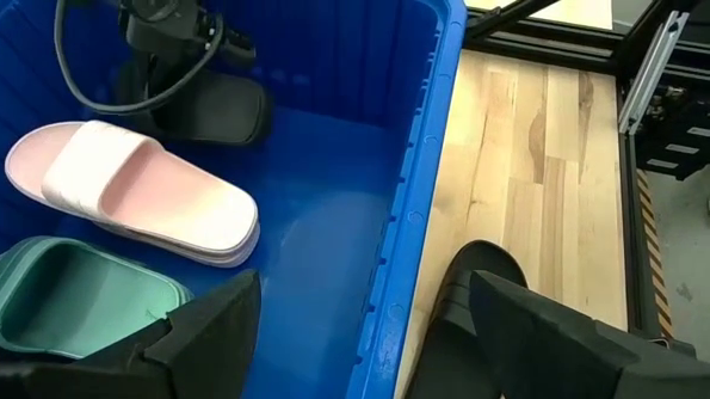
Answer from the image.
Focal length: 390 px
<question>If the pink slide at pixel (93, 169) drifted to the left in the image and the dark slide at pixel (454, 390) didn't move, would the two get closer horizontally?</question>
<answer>no</answer>
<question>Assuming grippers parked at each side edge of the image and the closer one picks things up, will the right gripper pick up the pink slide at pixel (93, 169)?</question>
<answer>no</answer>
